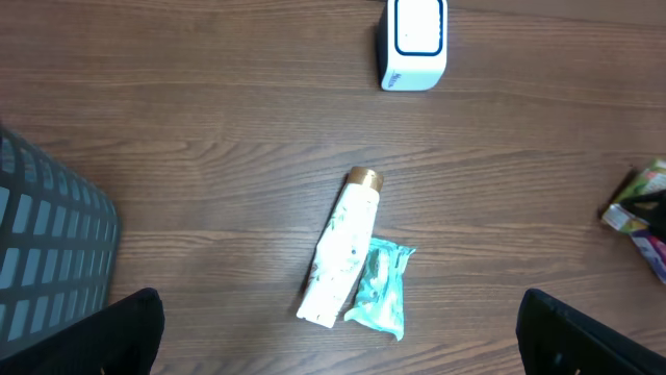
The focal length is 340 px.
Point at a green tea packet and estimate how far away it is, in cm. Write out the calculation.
Pixel: (376, 311)
Opposite edges: (372, 329), (401, 246)
Span in pixels = sqrt((401 - 372)**2 + (329 - 246)**2) = 88 px
Real span ~ 11.4 cm
Depth = focal length * real span / span in pixels = 340 * 11.4 / 88 = 44.0 cm
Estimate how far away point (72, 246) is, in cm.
30.2
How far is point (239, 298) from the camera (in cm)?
43.7
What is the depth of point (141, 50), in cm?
48.2
